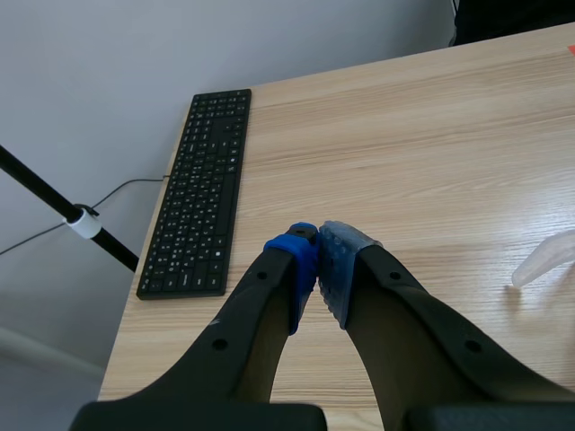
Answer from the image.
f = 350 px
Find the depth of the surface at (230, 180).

About 0.522 metres from the camera.

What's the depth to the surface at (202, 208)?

The camera is 0.497 metres from the surface at (202, 208).

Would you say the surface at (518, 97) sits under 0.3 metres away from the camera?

no

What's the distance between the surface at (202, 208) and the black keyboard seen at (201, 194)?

It's about 0.026 metres.

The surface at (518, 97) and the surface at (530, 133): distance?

About 0.075 metres apart.

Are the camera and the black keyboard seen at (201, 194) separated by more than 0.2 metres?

yes

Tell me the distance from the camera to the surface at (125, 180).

The camera is 0.668 metres from the surface at (125, 180).

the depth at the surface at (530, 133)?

It's about 0.459 metres away.

